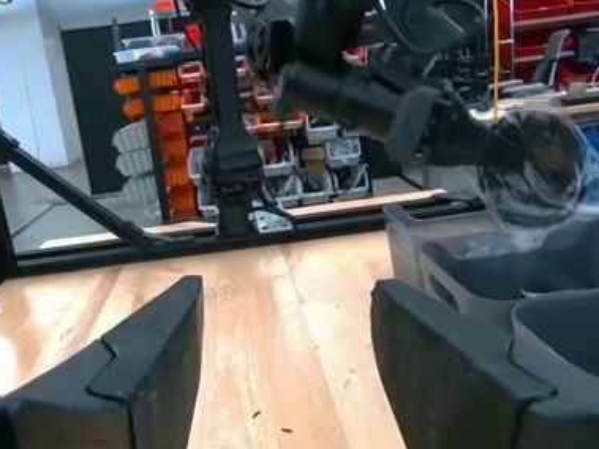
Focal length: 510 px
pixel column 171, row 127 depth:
254.2cm
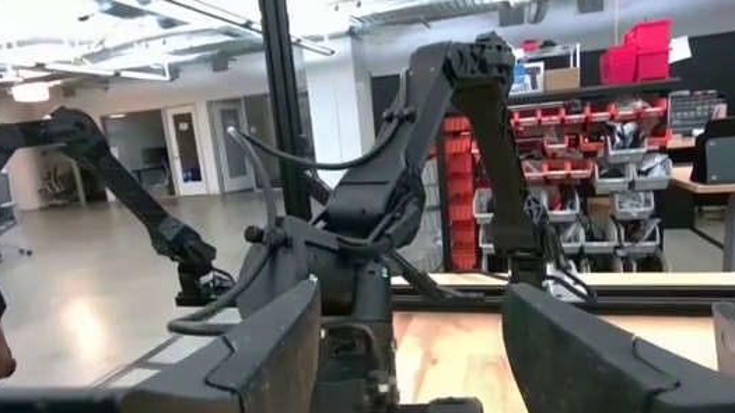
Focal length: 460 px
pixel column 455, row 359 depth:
55.7cm
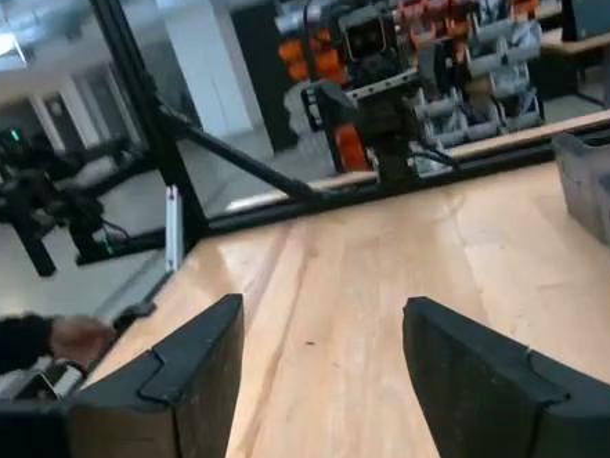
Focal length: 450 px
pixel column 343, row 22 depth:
52.2cm
